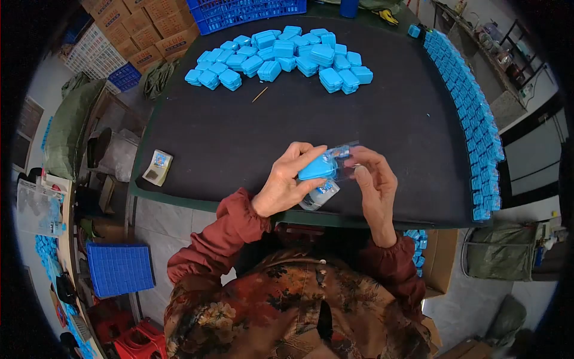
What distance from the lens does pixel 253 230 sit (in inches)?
10.70

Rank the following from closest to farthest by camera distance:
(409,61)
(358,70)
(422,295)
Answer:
(422,295), (358,70), (409,61)

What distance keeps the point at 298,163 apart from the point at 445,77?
2.304ft

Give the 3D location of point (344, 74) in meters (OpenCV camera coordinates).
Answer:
(0.132, -0.282, 0.398)

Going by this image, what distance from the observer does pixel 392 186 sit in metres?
0.238

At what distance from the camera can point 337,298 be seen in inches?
9.28

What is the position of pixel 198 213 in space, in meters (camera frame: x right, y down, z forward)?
(-0.660, 0.199, 1.136)

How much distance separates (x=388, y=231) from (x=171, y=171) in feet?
1.624

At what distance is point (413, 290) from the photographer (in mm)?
246

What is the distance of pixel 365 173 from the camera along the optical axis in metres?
0.236

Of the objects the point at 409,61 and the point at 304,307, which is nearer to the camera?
the point at 304,307

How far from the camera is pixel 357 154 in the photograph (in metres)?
0.253

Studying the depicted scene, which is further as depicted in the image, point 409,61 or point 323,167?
point 409,61

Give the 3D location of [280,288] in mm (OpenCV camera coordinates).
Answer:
(-19, 153, 238)

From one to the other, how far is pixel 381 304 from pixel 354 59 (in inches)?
22.69

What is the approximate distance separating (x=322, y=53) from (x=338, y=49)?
0.057 meters

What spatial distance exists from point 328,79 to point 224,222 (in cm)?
39.9

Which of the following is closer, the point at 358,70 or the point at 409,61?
the point at 358,70

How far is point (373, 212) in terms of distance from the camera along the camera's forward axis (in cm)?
24.2

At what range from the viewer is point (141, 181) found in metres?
0.371

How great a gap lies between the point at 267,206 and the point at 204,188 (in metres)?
0.195

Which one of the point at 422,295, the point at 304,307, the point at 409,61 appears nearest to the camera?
the point at 304,307

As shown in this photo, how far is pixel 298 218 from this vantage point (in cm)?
37.7
